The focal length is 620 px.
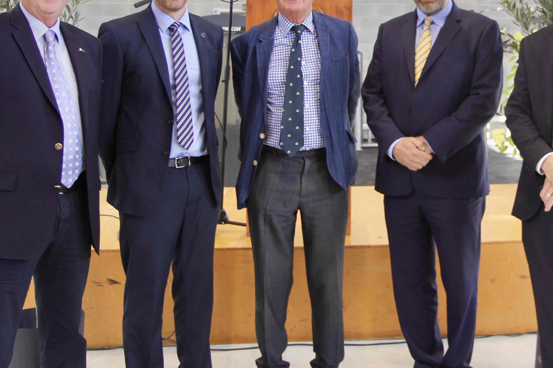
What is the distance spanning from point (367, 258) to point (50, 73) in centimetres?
184

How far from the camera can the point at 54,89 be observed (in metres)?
1.94

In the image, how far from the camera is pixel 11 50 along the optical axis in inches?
72.2

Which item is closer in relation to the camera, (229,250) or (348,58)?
(348,58)

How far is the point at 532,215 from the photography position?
218 cm

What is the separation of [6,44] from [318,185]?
1.22 m

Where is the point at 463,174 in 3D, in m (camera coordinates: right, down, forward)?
(0.72, -0.04, 2.37)

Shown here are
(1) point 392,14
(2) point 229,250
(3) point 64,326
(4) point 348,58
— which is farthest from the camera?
(1) point 392,14

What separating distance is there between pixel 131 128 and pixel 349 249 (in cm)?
137

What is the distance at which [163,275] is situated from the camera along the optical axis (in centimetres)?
239

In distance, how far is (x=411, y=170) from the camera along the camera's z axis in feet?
7.89

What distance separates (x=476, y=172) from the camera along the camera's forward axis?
2.37 m

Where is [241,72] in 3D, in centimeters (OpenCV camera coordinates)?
(-15, -47, 261)

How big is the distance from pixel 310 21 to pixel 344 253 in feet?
3.32

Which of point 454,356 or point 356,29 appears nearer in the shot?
point 454,356

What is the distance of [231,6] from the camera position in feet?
10.4

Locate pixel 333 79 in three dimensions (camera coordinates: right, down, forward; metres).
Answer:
(0.23, -0.41, 2.47)

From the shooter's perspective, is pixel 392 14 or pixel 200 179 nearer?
pixel 200 179

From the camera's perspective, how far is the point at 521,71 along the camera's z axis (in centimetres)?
225

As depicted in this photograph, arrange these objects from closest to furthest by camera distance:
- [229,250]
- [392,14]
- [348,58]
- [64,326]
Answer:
1. [64,326]
2. [348,58]
3. [229,250]
4. [392,14]

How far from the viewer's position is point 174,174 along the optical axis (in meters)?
2.32

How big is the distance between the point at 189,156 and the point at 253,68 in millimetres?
449

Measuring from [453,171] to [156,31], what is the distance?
123 cm
